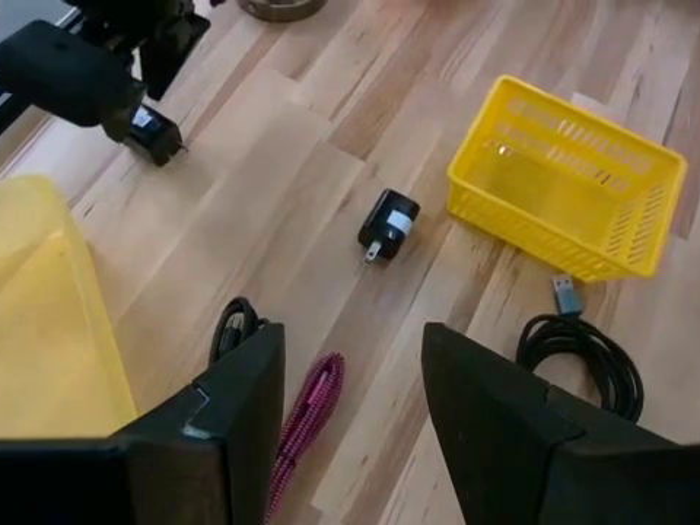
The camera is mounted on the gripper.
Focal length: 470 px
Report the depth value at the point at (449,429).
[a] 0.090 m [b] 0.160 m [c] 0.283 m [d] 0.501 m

a

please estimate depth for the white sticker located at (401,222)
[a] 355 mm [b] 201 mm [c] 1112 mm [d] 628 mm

a

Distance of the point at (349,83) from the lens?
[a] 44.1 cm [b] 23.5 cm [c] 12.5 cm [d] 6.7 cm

a

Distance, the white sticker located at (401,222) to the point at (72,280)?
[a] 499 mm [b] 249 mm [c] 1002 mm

b

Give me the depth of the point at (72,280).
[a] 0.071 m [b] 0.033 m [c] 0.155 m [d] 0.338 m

d

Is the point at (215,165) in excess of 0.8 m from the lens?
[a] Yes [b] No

b

